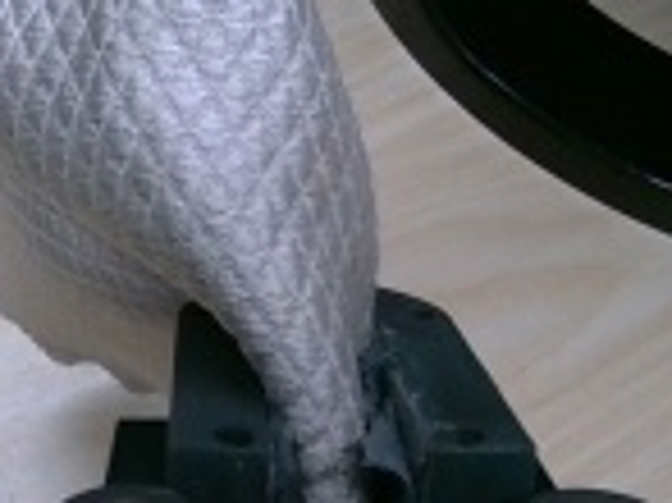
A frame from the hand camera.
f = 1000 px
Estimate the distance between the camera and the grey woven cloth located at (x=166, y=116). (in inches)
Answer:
3.5
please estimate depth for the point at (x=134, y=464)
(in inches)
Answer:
3.6
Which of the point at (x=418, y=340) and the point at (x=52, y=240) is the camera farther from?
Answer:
point at (x=52, y=240)
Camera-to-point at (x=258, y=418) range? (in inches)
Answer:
3.4
